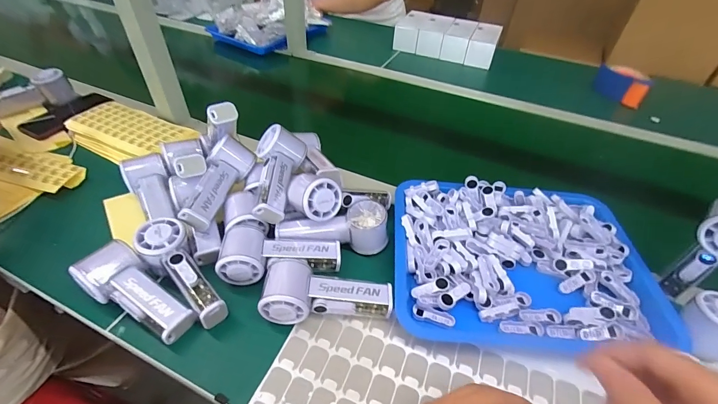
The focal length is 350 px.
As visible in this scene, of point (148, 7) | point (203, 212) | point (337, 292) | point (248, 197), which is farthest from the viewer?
point (148, 7)

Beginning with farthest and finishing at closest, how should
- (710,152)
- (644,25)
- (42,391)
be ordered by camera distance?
(644,25)
(710,152)
(42,391)

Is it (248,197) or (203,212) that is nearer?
(203,212)

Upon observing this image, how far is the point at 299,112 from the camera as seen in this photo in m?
1.152

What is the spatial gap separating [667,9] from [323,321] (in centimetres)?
180.1

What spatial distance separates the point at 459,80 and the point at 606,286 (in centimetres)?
74.0

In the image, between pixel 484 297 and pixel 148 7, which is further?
pixel 148 7

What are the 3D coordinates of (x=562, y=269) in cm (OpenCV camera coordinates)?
(27.6, 9.2, 47.0)

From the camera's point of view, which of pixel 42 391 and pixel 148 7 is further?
pixel 42 391

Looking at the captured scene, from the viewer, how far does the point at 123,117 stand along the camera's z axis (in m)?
0.682

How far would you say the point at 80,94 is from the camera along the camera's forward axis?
76.2cm

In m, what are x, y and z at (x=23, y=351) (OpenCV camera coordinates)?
(-0.553, 0.246, 0.572)

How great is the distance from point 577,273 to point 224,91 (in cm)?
131.7

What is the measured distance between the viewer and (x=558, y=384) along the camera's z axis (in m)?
0.378

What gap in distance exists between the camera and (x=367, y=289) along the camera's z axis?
0.420 metres

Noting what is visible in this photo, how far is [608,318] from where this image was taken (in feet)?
1.362

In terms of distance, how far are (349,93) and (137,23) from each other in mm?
1143

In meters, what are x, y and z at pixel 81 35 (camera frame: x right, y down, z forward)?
(-1.313, -0.785, 1.640)

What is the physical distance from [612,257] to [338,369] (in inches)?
15.45

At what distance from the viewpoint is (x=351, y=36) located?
1167 millimetres

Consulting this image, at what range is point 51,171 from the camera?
0.569 metres

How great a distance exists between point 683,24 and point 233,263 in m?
1.865

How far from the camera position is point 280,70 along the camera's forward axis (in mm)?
1045
